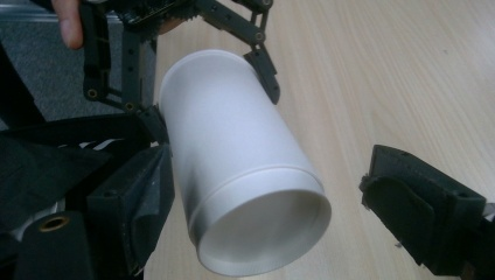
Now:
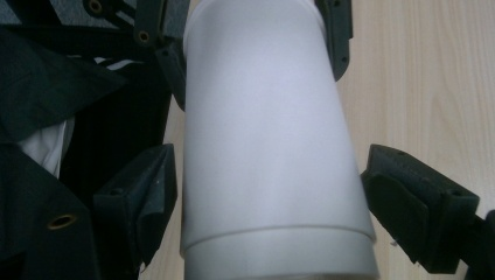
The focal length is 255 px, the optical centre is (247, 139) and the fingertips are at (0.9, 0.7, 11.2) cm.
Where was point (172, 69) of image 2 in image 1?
[153, 124]
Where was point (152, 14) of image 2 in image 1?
[134, 90]
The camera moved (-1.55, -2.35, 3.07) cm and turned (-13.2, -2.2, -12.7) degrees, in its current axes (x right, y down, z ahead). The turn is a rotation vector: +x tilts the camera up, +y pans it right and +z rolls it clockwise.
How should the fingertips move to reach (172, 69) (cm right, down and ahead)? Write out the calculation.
In image 1: (153, 124)
Lens distortion: small
Corrected for the turn = (153, 124) rotated by (13.2, 2.2, 12.7) degrees = (172, 44)
Parallax in y = 44 − 69 = -25 px
Pixels from centre = 44 − 139 = -95 px
Depth = (focal length × move down − pixels from centre × move ahead) / parallax = (255 × (-2.35) − (-95) × 3.07) / (-25) = (-599.25 − (-291.65)) / (-25) = -307.6 / (-25) = 12.3 cm
Right of the camera = (x − centre x) × depth / focal length = (172 − 247) × 12.3 / 255 = -3.6 cm
Down from the camera = (y − centre y) × depth / focal length = (69 − 139) × 12.3 / 255 = -3.4 cm
Offset = (right, down, depth) − fingertips = (-3.6, -3.4, 12.3) − (0.9, 0.7, 11.2) = (-4.5, -4.1, 1.1) cm
Is that point where the fingertips would close? no
